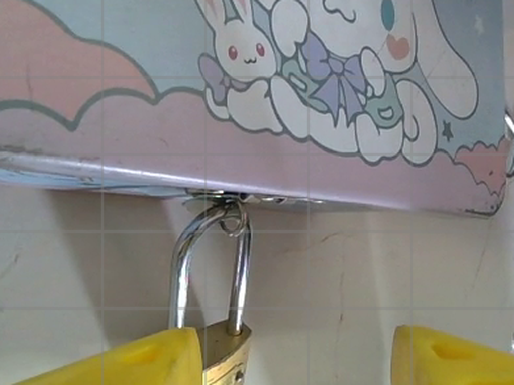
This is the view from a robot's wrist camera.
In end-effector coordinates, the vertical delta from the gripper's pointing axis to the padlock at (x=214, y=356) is 0.040m down.
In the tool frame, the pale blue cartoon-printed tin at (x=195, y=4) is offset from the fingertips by 0.016m left, 0.059m up and 0.016m forward.
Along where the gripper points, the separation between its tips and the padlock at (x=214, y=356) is 0.037m.
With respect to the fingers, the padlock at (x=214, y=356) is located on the left.
